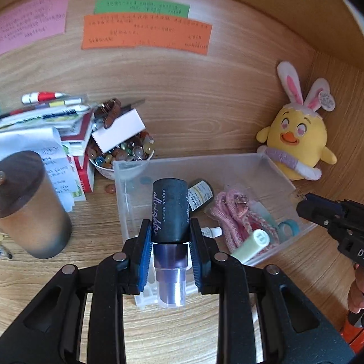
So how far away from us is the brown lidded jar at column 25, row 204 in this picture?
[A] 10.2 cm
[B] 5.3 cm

A

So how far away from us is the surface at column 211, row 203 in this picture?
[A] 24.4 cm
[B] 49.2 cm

A

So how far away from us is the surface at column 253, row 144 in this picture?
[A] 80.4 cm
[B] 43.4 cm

B

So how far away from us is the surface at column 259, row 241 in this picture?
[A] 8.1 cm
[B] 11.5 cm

B

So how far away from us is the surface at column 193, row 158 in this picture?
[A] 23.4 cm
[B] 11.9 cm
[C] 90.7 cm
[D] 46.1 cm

A

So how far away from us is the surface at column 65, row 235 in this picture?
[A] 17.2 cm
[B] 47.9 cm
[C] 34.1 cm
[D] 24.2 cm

A

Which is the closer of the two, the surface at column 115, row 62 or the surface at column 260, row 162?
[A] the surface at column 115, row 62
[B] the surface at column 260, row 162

A

